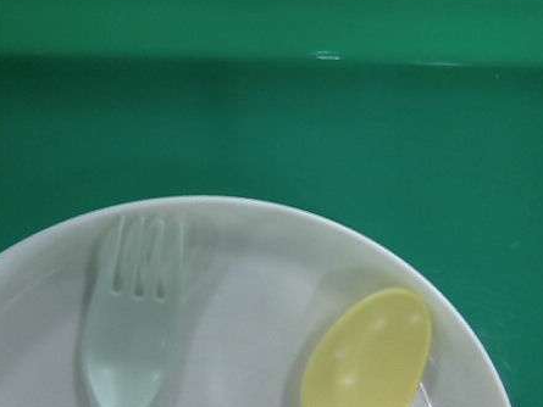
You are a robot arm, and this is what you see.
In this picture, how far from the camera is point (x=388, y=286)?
roughly 0.163 m
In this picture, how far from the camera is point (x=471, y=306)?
roughly 0.182 m
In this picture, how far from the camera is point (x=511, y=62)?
roughly 0.181 m
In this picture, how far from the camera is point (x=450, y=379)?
roughly 0.168 m
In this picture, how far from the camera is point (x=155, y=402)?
roughly 0.161 m
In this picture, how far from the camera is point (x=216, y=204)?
roughly 0.149 m
